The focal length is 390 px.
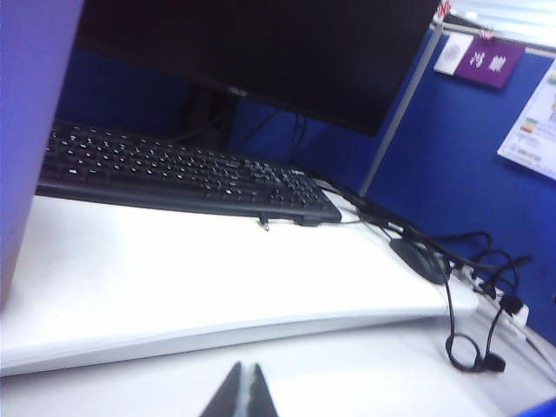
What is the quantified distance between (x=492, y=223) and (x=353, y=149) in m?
0.328

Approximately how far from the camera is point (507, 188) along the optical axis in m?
0.757

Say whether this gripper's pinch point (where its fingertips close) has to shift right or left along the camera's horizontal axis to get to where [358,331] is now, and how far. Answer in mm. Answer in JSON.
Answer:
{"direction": "right", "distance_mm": 95}

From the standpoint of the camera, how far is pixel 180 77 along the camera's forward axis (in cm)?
51.0

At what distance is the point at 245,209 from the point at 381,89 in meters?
0.352

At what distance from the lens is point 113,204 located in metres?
0.416

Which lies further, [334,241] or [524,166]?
[524,166]

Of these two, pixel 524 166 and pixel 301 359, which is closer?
pixel 301 359

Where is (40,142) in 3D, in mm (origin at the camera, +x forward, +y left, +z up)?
(205, 127, 35)

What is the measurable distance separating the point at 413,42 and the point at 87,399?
26.06 inches

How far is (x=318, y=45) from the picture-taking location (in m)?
0.583

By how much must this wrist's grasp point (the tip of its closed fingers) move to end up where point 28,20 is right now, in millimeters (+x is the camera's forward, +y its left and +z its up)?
(71, 99, 118)

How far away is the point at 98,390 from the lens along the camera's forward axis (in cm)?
28.3

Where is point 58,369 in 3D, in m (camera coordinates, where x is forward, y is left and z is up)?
(0.284, 0.163, -0.115)

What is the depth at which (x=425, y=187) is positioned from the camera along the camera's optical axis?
890mm

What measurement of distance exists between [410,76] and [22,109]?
886mm

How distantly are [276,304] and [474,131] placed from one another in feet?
2.111

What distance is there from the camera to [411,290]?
1.622ft

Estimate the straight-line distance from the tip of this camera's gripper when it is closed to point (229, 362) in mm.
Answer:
277

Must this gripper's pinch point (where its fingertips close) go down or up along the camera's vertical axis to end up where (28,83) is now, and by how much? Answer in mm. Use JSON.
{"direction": "up", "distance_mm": 95}

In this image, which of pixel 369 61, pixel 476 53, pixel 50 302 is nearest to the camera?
pixel 50 302

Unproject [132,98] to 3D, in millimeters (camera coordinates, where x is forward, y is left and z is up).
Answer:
(607, 234, 170)

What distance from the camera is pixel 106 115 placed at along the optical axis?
60.2 cm

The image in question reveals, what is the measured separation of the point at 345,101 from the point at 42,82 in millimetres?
533

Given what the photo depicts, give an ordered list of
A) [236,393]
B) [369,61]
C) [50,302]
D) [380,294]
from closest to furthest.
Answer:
[236,393], [50,302], [380,294], [369,61]

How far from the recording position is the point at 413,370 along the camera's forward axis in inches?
17.27

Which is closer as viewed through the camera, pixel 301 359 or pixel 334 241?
pixel 301 359
